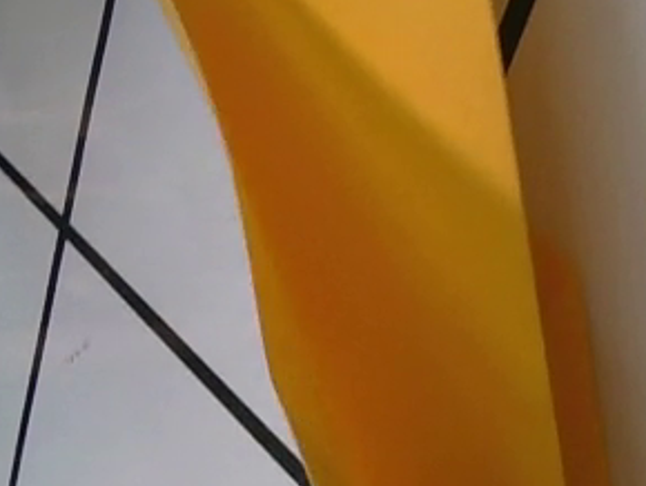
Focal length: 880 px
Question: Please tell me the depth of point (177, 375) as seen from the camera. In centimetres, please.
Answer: About 16.9 cm

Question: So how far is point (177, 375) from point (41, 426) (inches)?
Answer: About 2.5 in

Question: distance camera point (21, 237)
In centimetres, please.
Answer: About 22.1 cm

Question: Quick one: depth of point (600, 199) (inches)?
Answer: About 4.0 in

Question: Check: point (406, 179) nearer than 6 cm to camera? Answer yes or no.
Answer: No

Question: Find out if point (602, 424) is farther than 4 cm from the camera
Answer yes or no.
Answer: Yes

